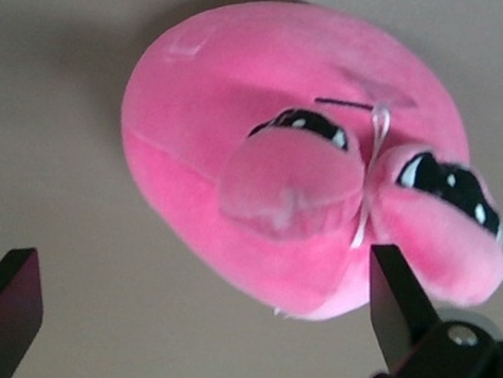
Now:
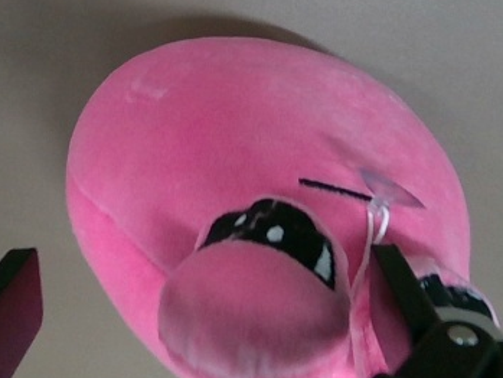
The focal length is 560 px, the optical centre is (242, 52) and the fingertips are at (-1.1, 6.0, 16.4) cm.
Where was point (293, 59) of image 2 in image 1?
[298, 12]
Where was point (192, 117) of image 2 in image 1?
[222, 63]
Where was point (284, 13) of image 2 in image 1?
out of view
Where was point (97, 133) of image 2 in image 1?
[145, 91]
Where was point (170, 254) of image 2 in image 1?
[219, 169]
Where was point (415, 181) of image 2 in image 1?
[411, 95]
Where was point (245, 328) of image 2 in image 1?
[283, 178]
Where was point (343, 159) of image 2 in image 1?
[348, 80]
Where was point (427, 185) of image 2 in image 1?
[422, 99]
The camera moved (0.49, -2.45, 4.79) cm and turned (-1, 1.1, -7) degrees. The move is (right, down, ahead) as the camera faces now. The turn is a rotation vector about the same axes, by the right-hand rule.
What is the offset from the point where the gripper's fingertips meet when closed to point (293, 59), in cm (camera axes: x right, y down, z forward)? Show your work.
Same point in image 1: (298, 12)
Lens distortion: small
Corrected for the turn = (298, 12) rotated by (1, -1.1, 7) degrees = (292, 9)
Parallax in y = 9 - 59 = -50 px
Pixels from centre = 9 - 52 = -43 px
Depth = (focal length * move down - pixels from centre * move ahead) / parallax = (560 * (-2.45) - (-43) * 4.79) / (-50) = (-1372 - (-205.97)) / (-50) = -1166.03 / (-50) = 23.3 cm
Right of the camera = (x - centre x) * depth / focal length = (293 - 242) * 23.3 / 560 = 2.1 cm
Down from the camera = (y - centre y) * depth / focal length = (59 - 52) * 23.3 / 560 = 0.3 cm
Offset = (right, down, depth) - fingertips = (2.1, 0.3, 23.3) - (-1.1, 6.0, 16.4) = (3.2, -5.7, 6.9) cm
Between the fingers? no
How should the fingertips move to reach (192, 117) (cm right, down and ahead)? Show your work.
Same point in image 1: (222, 63)
Lens distortion: small
Corrected for the turn = (222, 63) rotated by (1, -1.1, 7) degrees = (211, 50)
Parallax in y = 50 - 117 = -67 px
Pixels from centre = 50 - 52 = -2 px
Depth = (focal length * move down - pixels from centre * move ahead) / parallax = (560 * (-2.45) - (-2) * 4.79) / (-67) = (-1372 - (-9.58)) / (-67) = -1362.42 / (-67) = 20.3 cm
Right of the camera = (x - centre x) * depth / focal length = (192 - 242) * 20.3 / 560 = -1.8 cm
Down from the camera = (y - centre y) * depth / focal length = (117 - 52) * 20.3 / 560 = 2.4 cm
Offset = (right, down, depth) - fingertips = (-1.8, 2.4, 20.3) - (-1.1, 6.0, 16.4) = (-0.7, -3.6, 3.9) cm
Between the fingers? no
